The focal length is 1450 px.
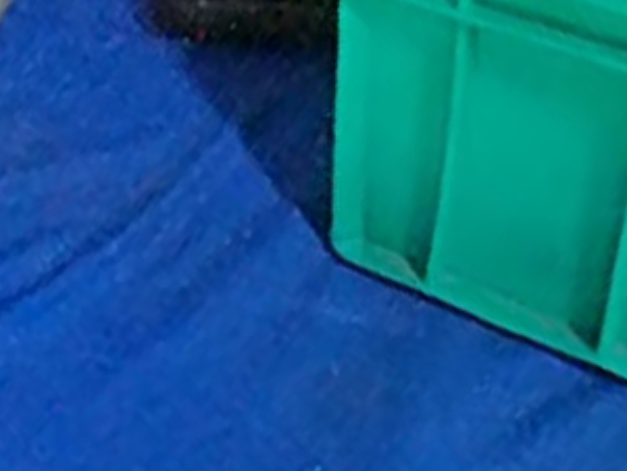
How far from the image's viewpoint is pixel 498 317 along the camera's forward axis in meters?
0.528

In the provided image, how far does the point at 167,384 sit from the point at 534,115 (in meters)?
0.181

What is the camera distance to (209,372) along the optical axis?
1.837ft

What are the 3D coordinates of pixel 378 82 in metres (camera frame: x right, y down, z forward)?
(0.022, -0.053, 0.508)

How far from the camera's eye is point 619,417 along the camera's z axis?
50.5cm

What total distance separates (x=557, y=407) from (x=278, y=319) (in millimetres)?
114

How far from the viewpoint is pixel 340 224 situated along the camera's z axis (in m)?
0.559

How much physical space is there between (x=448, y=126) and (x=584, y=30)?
0.065 meters

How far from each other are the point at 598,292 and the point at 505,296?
0.036 meters

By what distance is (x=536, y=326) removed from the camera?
0.522 meters

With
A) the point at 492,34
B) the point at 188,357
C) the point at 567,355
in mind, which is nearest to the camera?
the point at 492,34

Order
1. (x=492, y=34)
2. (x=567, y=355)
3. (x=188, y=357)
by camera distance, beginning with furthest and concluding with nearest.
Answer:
(x=188, y=357) > (x=567, y=355) > (x=492, y=34)

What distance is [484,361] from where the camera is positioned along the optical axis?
52.6 cm

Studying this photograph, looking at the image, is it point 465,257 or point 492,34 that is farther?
point 465,257

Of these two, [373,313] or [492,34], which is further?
[373,313]

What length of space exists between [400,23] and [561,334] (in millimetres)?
124

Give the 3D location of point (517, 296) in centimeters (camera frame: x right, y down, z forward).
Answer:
(7.2, 2.2, 52.1)

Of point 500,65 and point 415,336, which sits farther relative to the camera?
point 415,336

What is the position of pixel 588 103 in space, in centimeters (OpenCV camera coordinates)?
(8.6, -4.2, 46.4)

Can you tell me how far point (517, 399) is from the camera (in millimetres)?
516

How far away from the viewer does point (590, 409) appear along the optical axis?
0.509 meters

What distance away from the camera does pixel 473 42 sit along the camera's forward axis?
474mm

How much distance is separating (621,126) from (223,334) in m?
0.184
